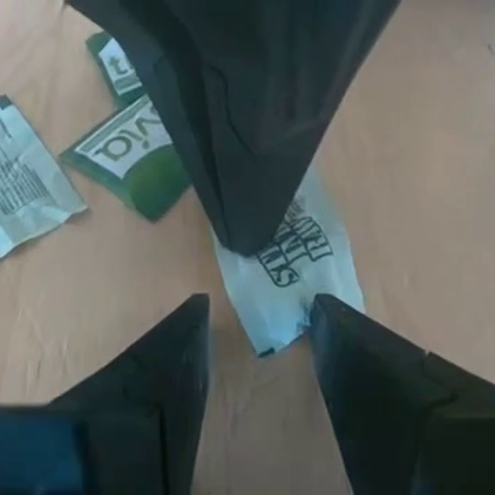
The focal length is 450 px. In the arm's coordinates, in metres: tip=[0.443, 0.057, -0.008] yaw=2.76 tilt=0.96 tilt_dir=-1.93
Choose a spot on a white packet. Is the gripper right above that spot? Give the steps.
White packet: at (286, 268)
Going straight down, the gripper lands at: (268, 322)
Error right in the picture ≈ 0.006 m
Error up in the picture ≈ 0.013 m
Picture right, in the arm's axes = (cos(yaw), sin(yaw)) = (cos(2.76), sin(2.76)) = (-0.928, 0.372)
Picture up, in the arm's axes = (-sin(yaw), cos(yaw)) = (-0.372, -0.928)
Move = error right × picture right + error up × picture up = 0.006 × (-0.928, 0.372) + 0.013 × (-0.372, -0.928) = (-0.010, -0.010) m
Target = tip + move = (0.443, 0.057) + (-0.010, -0.010) = (0.433, 0.047) m
Length of the move = √((-0.010)² + (-0.010)²) = 0.014 m
Lined up (within 0.02 m)? 0.014 < 0.02, so yes
